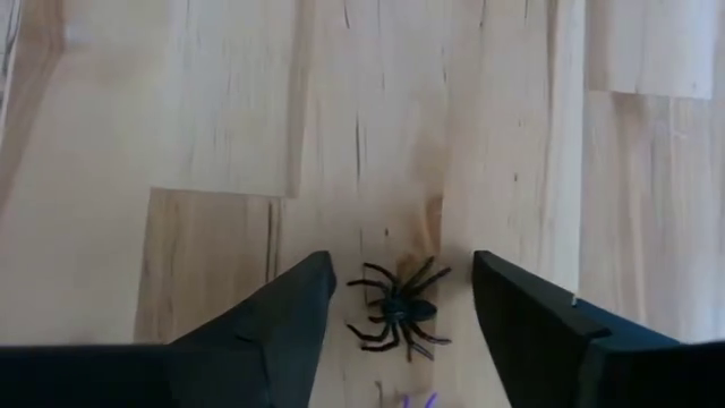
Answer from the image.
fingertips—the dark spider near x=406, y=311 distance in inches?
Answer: 0.5 in
